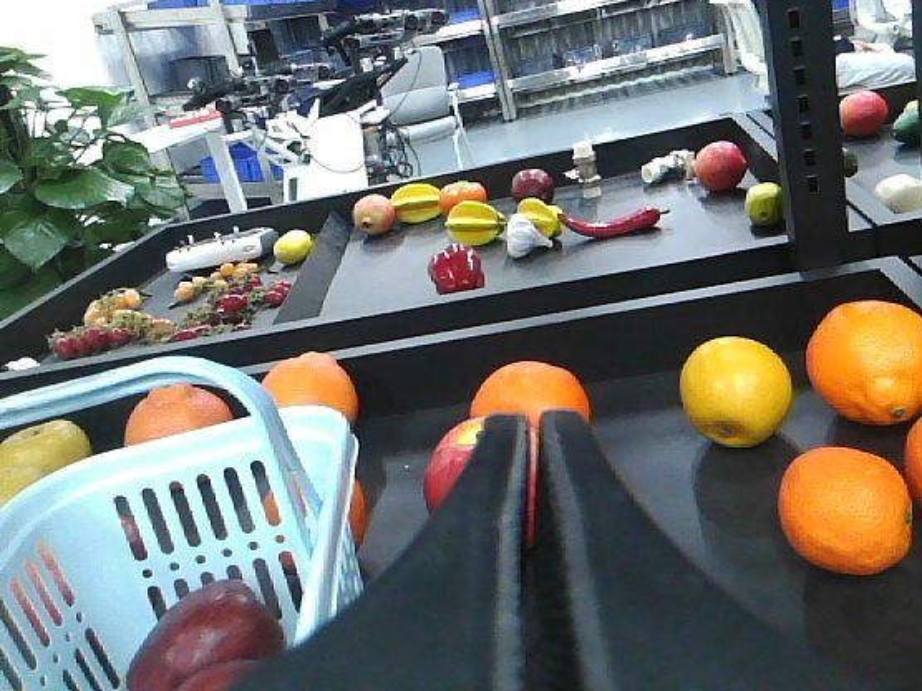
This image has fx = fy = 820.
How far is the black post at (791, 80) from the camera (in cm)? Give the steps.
Real size ≈ 5.5 cm
Endpoints: (769, 83), (834, 76)
Apparent size = √((834 - 769)² + (83 - 76)²) = 65 px
Depth = focal length × real size / apparent size = 820 × 5.5 / 65 = 69.4 cm
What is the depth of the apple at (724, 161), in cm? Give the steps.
Real size ≈ 7.7 cm
Endpoints: (702, 183), (739, 147)
Apparent size = √((739 - 702)² + (183 - 147)²) = 52 px
Depth = focal length × real size / apparent size = 820 × 7.7 / 52 = 121.4 cm
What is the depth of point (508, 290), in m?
0.895
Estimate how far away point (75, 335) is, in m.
1.232
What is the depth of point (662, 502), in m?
0.593
